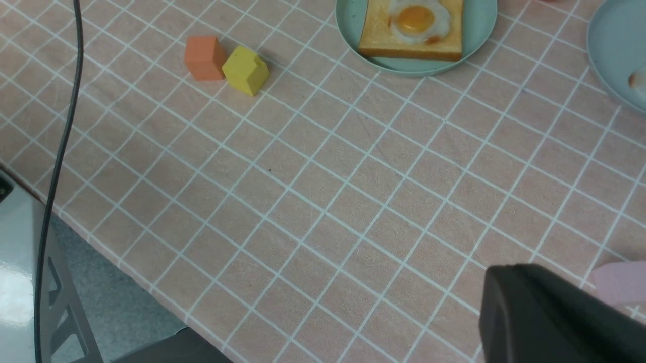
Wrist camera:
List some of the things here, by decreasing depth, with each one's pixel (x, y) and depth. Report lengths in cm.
1. green plate: [480, 16]; 53.7 cm
2. bread slice: [377, 40]; 52.4 cm
3. orange block: [204, 57]; 52.0 cm
4. light blue plate: [616, 32]; 51.8 cm
5. yellow block: [245, 70]; 51.0 cm
6. pink block: [624, 283]; 38.9 cm

